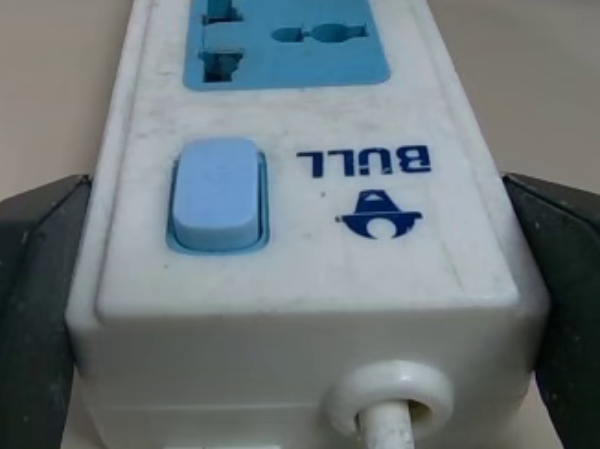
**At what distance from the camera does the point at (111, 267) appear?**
86 mm

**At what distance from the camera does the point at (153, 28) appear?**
129 mm

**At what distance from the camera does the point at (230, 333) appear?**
85 mm

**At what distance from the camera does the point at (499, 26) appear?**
196 mm

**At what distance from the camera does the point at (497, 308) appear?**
84 mm

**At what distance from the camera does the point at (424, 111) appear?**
109 mm

